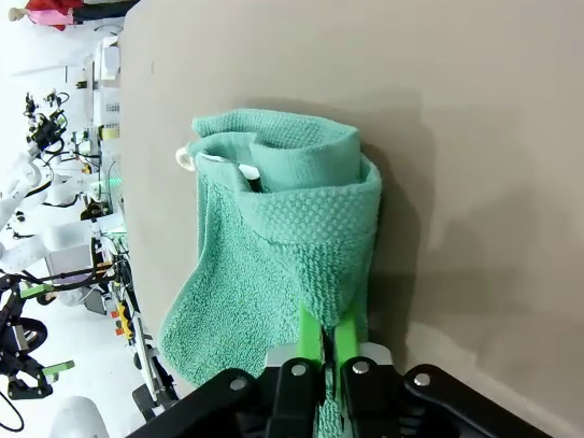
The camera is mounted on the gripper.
the spot at pixel column 195, row 321 vs the spot at pixel column 550, row 368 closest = The spot at pixel column 550, row 368.
the spot at pixel column 229, row 58 camera range = 10.0 inches.
the spot at pixel column 23, row 175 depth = 57.0 inches.
the spot at pixel column 506, row 401 observed depth = 4.5 inches.
the spot at pixel column 108, row 220 or the spot at pixel column 127, row 220 in front = The spot at pixel column 127, row 220.
